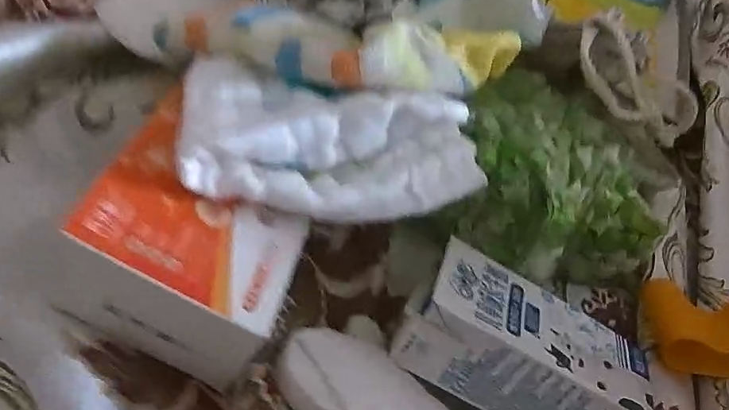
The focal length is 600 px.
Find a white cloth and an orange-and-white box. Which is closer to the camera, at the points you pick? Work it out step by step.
White cloth: at (366, 157), depth ≈ 21.5 cm
Orange-and-white box: at (184, 276), depth ≈ 18.1 cm
Comparison: 18.1 < 21.5
Answer: orange-and-white box
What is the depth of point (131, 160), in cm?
19.3
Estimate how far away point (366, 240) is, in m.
0.269
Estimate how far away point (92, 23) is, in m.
0.252
